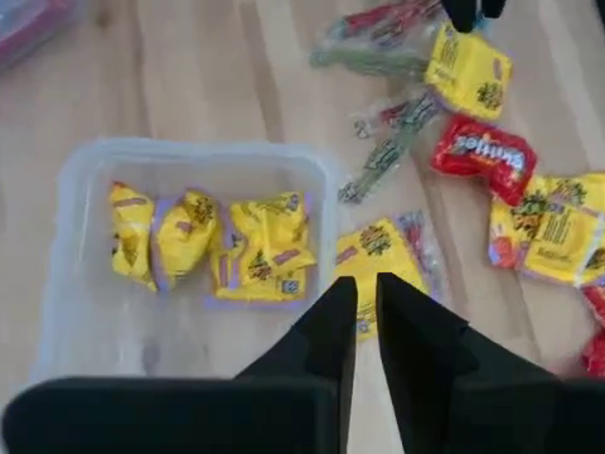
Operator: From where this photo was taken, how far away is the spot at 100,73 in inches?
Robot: about 14.2 inches
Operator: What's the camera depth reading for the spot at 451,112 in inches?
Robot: about 13.5 inches
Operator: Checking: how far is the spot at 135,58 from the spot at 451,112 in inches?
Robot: about 10.9 inches
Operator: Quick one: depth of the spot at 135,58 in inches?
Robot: about 14.3 inches
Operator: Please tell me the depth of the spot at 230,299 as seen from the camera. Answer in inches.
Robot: about 12.7 inches
